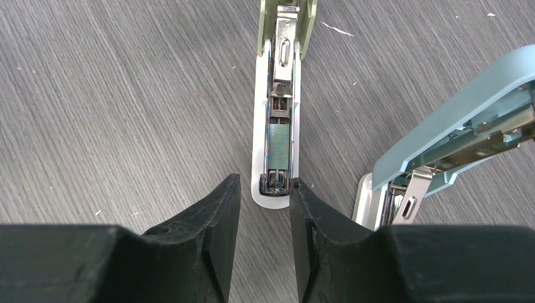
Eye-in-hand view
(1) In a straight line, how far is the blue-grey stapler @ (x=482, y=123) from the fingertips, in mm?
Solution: 100 mm
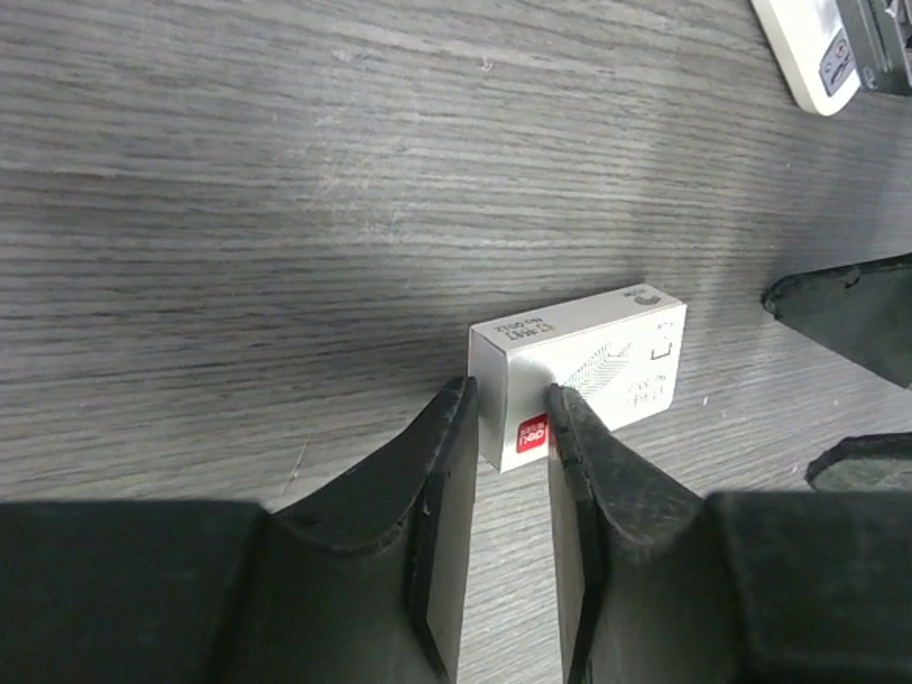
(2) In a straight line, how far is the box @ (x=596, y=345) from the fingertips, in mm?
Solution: 23 mm
